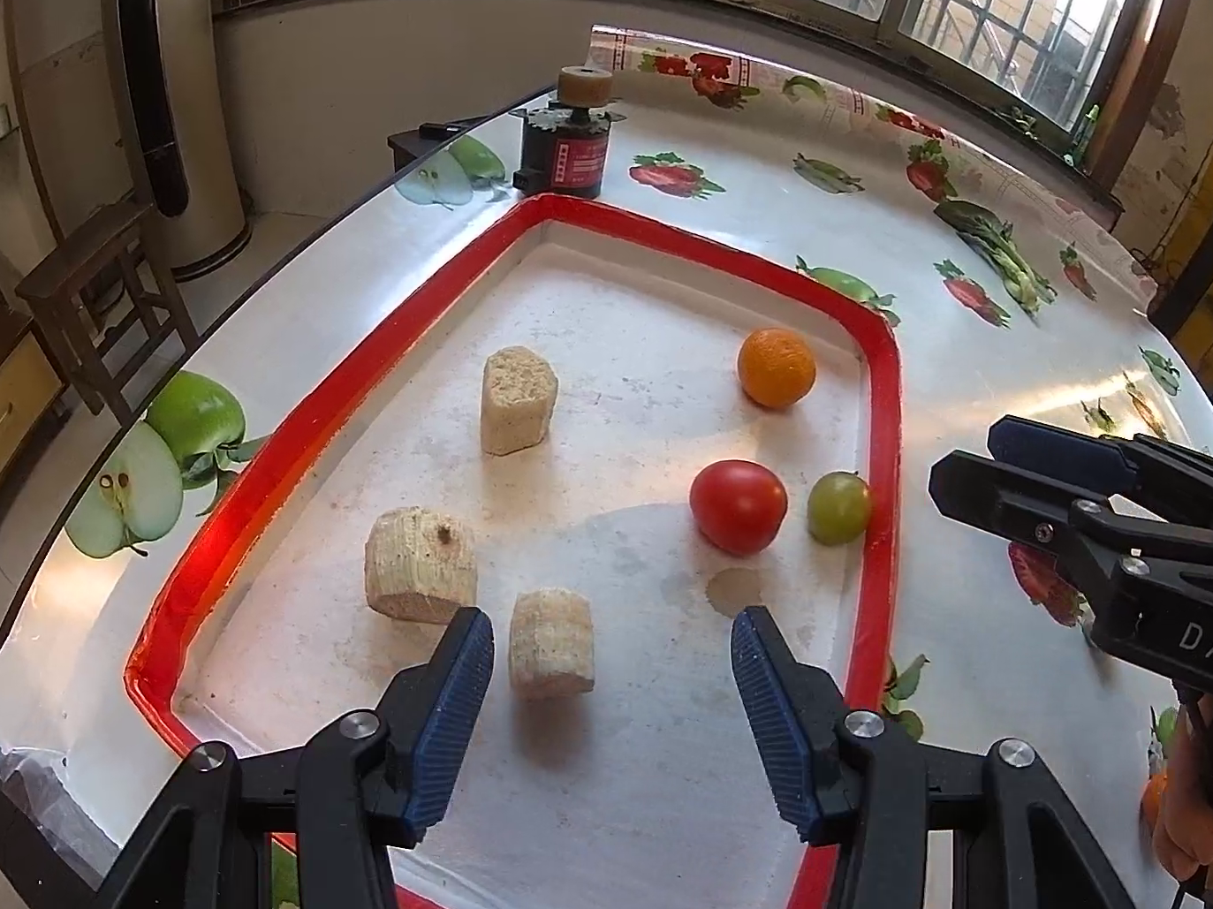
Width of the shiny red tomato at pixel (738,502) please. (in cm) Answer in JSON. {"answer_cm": 3.3}
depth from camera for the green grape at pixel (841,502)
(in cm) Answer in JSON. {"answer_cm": 18.7}
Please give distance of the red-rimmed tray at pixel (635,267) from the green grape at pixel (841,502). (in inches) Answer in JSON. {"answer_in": 6.8}
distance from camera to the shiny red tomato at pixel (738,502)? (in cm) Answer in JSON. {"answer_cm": 17.4}
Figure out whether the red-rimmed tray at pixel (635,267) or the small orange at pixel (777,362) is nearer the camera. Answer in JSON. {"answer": "small orange"}
